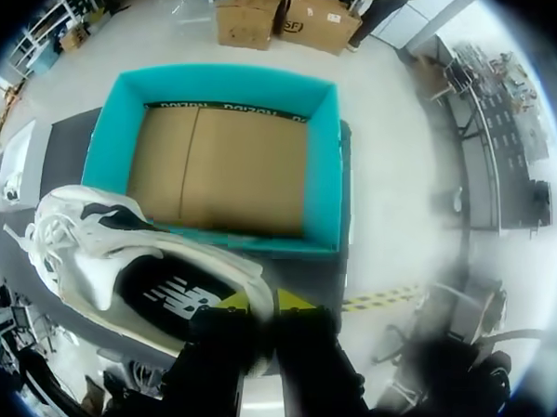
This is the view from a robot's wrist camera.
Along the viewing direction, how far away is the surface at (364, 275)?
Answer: 1.27 m.
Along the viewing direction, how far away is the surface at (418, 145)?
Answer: 1.47 m.
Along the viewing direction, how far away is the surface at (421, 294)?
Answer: 1.40 m.
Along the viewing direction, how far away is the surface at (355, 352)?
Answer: 1.23 m.
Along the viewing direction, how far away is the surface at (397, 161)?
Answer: 1.39 m.
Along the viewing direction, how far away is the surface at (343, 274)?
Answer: 0.43 m.
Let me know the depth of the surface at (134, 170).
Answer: 0.34 m.
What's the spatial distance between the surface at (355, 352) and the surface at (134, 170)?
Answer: 1.84 m.
